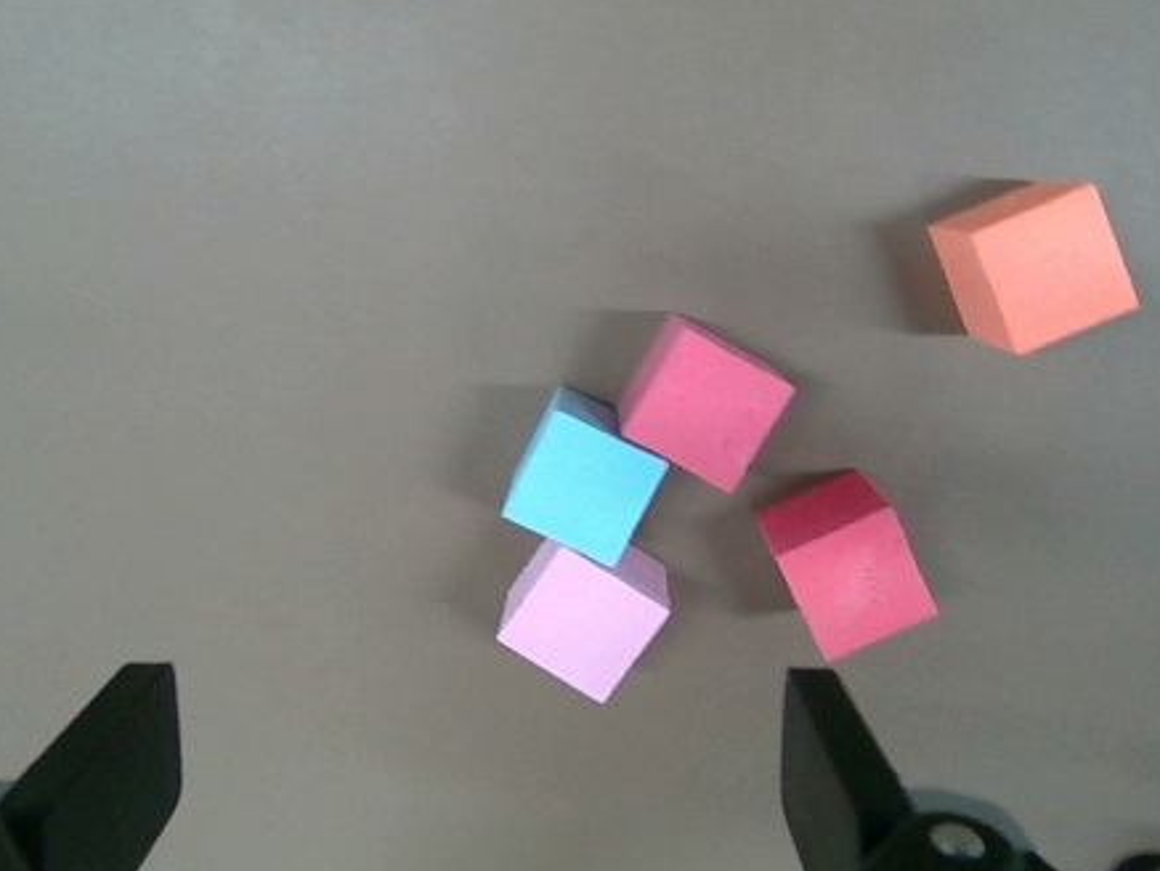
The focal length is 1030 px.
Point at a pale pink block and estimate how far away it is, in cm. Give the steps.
Position in the image: (580, 617)
Edges: (547, 671), (609, 569)
Size in pixels = sqrt((609 - 547)^2 + (671 - 569)^2) = 119 px
Real size ≈ 6.1 cm
Distance = focal length * real size / size in pixels = 1030 * 6.1 / 119 = 52.8 cm
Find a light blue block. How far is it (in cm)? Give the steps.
Position in the image: (585, 484)
Edges: (529, 448), (649, 505)
Size in pixels = sqrt((649 - 529)^2 + (505 - 448)^2) = 133 px
Real size ≈ 6.4 cm
Distance = focal length * real size / size in pixels = 1030 * 6.4 / 133 = 49.6 cm
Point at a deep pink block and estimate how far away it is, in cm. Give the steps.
Position in the image: (704, 404)
Edges: (669, 460), (734, 347)
Size in pixels = sqrt((734 - 669)^2 + (460 - 347)^2) = 130 px
Real size ≈ 6.1 cm
Distance = focal length * real size / size in pixels = 1030 * 6.1 / 130 = 48.3 cm
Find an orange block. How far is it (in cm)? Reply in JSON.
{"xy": [1033, 266], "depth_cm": 46.7}
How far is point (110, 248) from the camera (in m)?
0.538
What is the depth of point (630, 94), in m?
0.518
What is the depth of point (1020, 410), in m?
0.542
